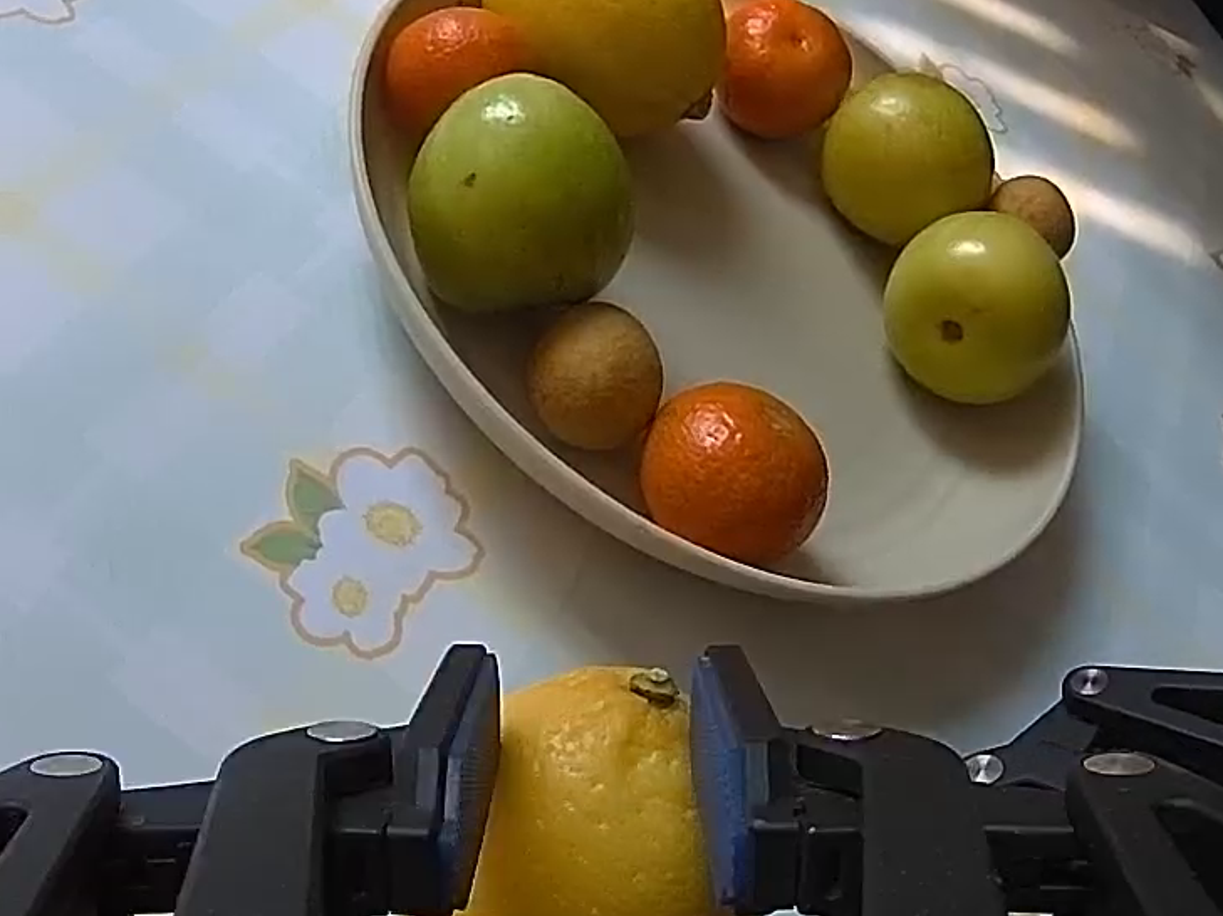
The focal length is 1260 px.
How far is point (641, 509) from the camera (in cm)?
25.4
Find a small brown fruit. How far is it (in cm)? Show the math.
Pixel: (596, 376)
Opposite edges: (595, 302), (595, 450)
Size in the image = 450 − 302 = 148 px
Real size ≈ 2.9 cm
Distance = focal length × real size / size in the image = 1260 × 2.9 / 148 = 24.7 cm
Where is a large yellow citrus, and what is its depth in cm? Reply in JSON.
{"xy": [614, 5], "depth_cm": 27.4}
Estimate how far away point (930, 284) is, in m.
0.292
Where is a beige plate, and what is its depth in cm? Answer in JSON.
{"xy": [745, 279], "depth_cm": 31.0}
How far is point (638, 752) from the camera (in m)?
0.151
